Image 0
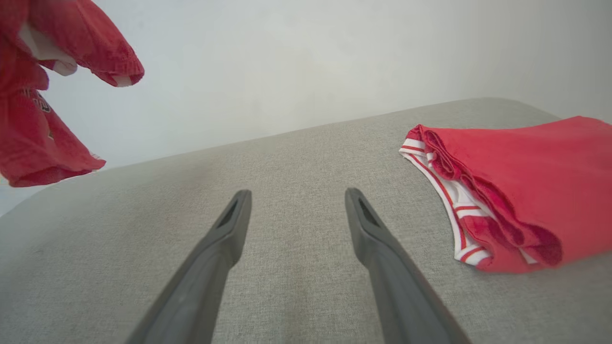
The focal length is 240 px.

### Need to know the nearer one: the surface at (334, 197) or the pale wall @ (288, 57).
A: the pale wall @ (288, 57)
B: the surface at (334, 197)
B

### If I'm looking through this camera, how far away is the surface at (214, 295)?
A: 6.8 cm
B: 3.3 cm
A

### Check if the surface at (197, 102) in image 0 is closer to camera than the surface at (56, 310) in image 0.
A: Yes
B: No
B

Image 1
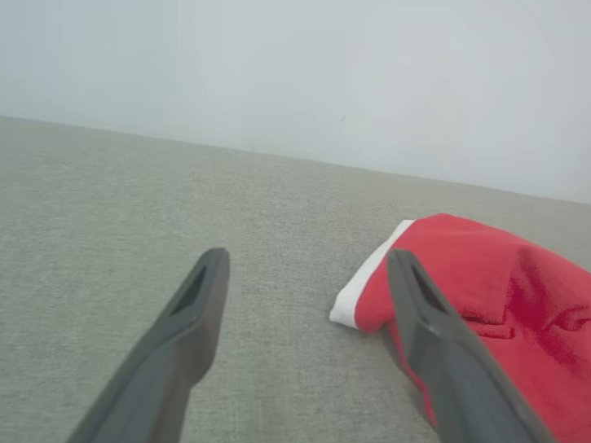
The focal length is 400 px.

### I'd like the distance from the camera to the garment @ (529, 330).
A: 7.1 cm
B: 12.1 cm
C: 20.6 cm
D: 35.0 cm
C

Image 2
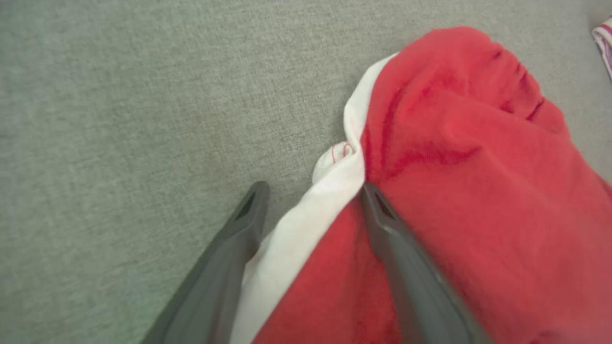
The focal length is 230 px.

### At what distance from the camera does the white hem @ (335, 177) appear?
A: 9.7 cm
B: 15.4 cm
A

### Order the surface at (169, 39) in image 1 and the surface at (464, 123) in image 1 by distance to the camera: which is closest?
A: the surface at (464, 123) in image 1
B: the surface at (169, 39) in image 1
B

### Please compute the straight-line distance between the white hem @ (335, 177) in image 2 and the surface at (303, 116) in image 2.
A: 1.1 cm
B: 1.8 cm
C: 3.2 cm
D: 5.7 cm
C

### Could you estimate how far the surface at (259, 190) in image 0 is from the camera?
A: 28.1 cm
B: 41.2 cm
A

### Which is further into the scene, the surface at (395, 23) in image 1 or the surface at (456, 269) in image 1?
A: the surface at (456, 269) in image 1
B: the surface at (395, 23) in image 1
B

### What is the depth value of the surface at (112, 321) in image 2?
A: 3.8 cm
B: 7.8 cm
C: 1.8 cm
B

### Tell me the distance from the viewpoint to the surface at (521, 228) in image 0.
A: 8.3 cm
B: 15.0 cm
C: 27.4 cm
B

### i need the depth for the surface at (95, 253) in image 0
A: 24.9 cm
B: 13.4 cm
A

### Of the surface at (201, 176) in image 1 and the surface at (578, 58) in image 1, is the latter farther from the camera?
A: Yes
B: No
A

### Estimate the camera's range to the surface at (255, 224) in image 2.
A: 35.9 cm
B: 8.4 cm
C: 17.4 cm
B

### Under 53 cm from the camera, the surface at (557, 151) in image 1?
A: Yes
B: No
B

